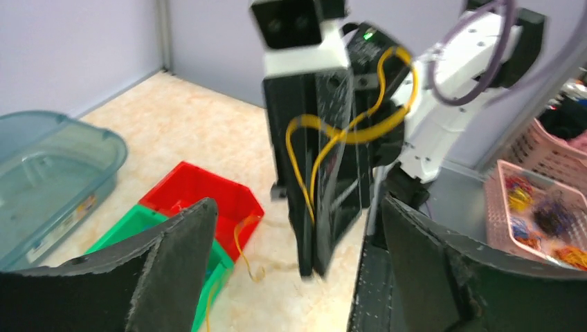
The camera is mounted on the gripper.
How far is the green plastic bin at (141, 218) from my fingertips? roughly 40.9 centimeters
